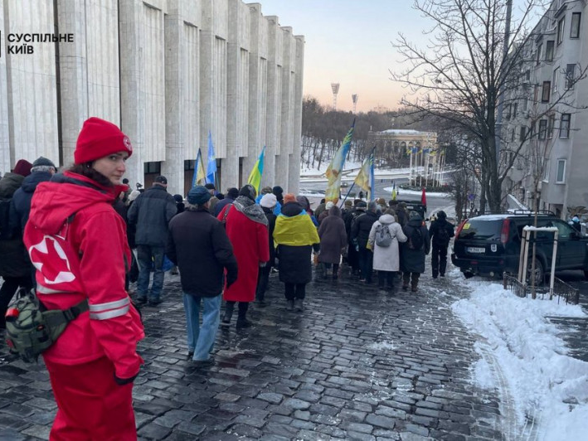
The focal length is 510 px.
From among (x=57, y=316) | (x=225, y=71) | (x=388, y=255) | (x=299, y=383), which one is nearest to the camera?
(x=57, y=316)

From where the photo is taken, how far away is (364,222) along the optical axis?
1127cm

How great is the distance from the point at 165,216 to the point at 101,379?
5569 millimetres

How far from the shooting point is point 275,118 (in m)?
38.9

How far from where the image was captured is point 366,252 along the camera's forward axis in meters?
11.4

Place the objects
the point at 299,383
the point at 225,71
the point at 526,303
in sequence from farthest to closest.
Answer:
the point at 225,71, the point at 526,303, the point at 299,383

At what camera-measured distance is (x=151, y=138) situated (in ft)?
79.1

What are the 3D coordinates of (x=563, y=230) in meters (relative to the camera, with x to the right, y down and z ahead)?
(6.95, 0.25, 13.29)

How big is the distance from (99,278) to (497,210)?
1557 centimetres

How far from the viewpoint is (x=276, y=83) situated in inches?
1521

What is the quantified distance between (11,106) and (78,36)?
3.87m

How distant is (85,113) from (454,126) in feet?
44.2

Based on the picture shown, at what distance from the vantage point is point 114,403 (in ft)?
9.00

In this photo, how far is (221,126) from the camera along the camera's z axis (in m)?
31.3

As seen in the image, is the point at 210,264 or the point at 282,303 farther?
the point at 282,303

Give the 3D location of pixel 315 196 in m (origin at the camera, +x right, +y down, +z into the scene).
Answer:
(2.36, -2.59, 56.09)

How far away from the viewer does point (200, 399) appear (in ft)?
16.1

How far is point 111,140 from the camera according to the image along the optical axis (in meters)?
2.85

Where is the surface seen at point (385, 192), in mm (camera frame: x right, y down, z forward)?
(11413, -3478, 64187)

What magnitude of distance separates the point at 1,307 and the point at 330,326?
453cm

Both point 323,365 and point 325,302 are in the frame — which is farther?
point 325,302

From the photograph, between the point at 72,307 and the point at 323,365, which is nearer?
the point at 72,307

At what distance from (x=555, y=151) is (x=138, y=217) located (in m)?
34.4
